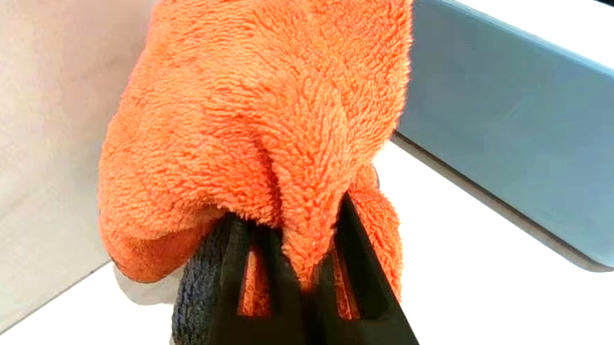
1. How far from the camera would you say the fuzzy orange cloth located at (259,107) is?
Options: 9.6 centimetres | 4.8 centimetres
9.6 centimetres
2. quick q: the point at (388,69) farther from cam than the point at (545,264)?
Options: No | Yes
No
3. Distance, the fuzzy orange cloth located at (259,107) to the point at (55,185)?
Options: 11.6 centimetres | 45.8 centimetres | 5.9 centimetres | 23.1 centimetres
11.6 centimetres
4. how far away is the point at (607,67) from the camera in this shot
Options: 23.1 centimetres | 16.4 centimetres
16.4 centimetres
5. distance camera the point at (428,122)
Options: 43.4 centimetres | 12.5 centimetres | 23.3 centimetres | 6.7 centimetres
23.3 centimetres
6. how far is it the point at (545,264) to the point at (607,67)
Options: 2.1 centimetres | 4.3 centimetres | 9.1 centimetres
9.1 centimetres
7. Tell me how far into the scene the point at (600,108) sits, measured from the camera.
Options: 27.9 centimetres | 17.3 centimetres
17.3 centimetres
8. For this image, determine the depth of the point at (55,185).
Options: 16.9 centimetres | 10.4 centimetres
16.9 centimetres
